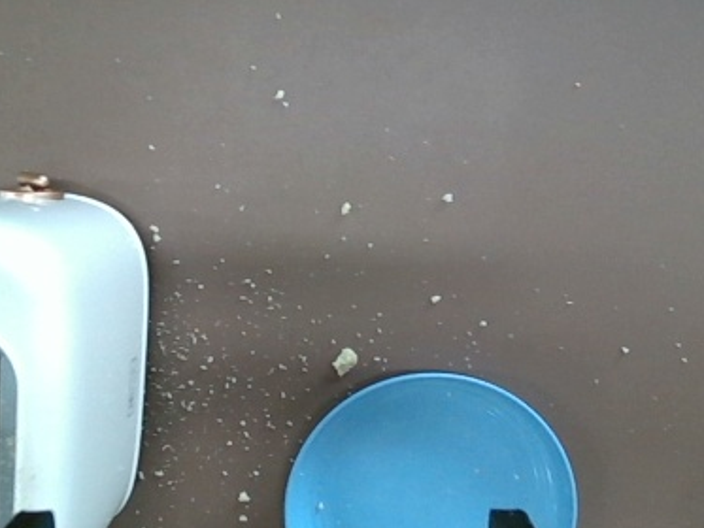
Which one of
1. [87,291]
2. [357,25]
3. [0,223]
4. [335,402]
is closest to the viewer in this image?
[0,223]

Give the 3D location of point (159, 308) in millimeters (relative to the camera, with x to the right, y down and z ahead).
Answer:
(-132, 30, 497)

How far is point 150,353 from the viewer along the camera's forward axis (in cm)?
50.1

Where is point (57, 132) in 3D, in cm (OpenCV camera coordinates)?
(-19.6, -8.7, 47.6)

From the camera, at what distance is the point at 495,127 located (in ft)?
1.602

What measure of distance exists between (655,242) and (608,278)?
0.040m

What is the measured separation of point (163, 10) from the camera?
0.468 meters

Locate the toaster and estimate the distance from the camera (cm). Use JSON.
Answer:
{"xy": [70, 334], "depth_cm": 34.8}

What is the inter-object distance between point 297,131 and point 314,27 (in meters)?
0.068

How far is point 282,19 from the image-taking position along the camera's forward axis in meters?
0.472

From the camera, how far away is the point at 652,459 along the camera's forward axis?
52.8cm

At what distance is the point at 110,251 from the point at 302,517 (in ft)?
0.755

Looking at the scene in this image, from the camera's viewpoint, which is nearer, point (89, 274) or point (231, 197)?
point (89, 274)

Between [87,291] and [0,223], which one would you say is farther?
[87,291]

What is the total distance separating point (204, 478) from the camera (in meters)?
0.516

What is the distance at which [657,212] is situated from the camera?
1.644 ft

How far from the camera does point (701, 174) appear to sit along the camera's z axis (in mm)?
498

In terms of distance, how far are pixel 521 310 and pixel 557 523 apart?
0.492 ft
